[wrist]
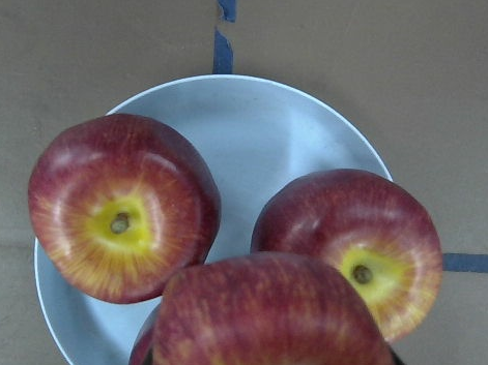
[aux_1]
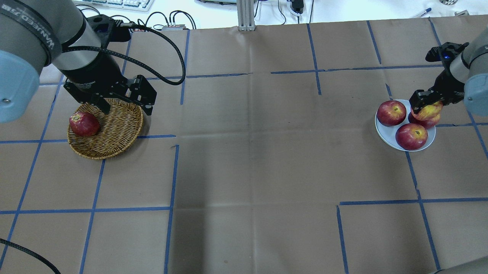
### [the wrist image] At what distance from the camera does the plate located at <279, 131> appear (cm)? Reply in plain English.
The camera is separated from the plate located at <279, 131> by 24.1 cm.

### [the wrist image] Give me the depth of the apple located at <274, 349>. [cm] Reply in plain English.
The depth of the apple located at <274, 349> is 10.8 cm.

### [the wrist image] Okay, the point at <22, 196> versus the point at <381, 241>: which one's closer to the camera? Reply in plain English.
Comparing the point at <22, 196> with the point at <381, 241>, the nearer to the camera is the point at <381, 241>.

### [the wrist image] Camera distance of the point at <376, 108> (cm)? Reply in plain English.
The point at <376, 108> sits 24.8 cm from the camera.

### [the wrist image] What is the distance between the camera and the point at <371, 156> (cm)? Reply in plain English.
The distance between the lens and the point at <371, 156> is 23.3 cm.

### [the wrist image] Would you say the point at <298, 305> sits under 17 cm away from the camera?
yep

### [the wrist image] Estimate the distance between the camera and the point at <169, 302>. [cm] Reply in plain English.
Along the camera's viewing axis, the point at <169, 302> is 12.2 cm out.

